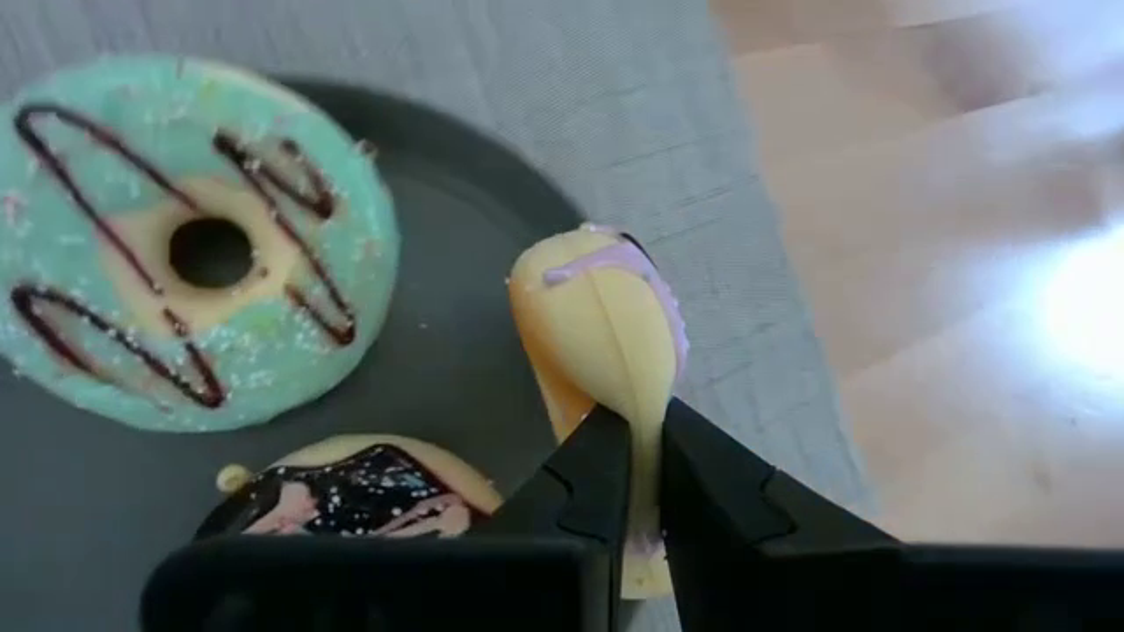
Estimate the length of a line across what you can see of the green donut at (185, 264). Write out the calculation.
Actual span ≈ 8.0 cm
Opposite edges: (200, 62), (200, 430)
Span in the image = 430 − 62 = 368 px
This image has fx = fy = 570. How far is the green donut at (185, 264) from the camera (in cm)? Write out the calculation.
Distance = focal length × actual span ÷ span in the image = 570 × 8.0 ÷ 368 = 12.4 cm
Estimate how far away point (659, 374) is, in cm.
9.7
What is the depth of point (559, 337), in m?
0.101
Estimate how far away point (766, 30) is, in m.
0.238
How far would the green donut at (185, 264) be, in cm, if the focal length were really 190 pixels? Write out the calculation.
Distance = focal length × actual span ÷ span in the image = 190 × 8.0 ÷ 368 = 4.1 cm
